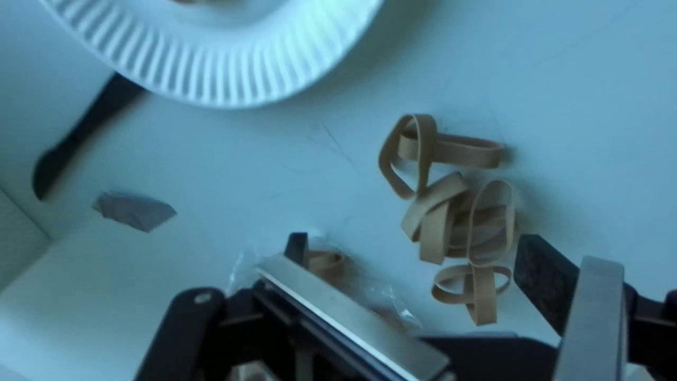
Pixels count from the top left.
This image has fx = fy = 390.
[request] Guess how far pixel 552,191 is from the lens. No need to be exact.
[reply] Around 237 millimeters.
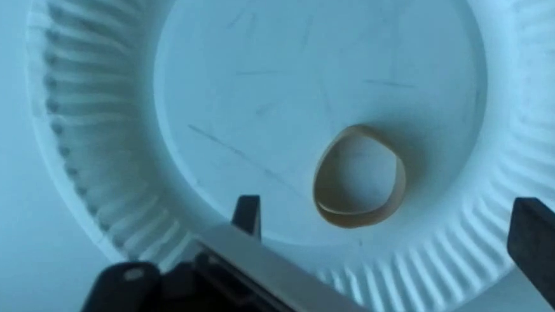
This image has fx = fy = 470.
[request] Guess how far pixel 4,64 is from the lens. No need to be exact.
[reply] Around 204 millimeters.
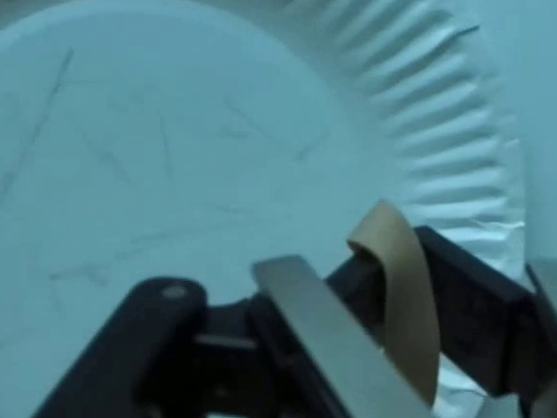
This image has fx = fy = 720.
[request] Guess how far pixel 159,239 is from the lens. No need to be exact.
[reply] Around 213 millimeters.
